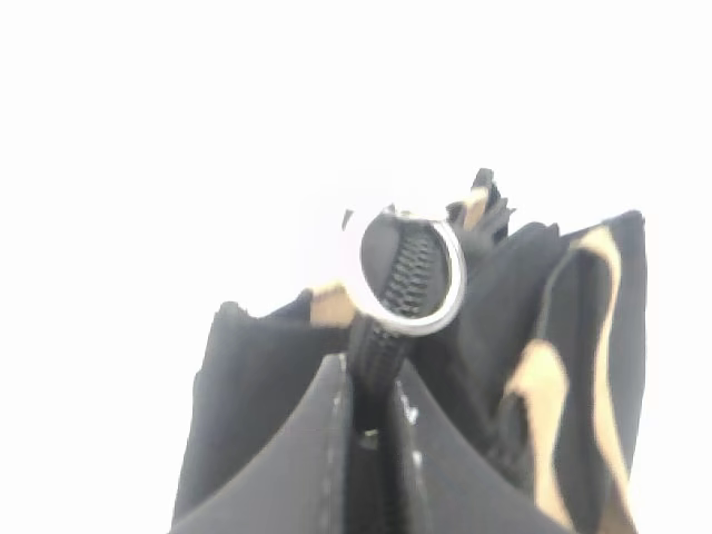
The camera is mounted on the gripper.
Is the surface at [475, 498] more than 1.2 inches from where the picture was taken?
Yep.

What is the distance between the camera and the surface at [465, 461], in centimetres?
It's 7.8 centimetres away.

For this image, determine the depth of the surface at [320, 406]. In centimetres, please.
Close to 9.4 centimetres.

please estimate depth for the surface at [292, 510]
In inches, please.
Somewhere near 2.6 inches.

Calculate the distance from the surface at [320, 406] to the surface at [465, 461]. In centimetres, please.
Estimated: 2.7 centimetres.

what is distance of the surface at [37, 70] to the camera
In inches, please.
The depth is 17.0 inches.

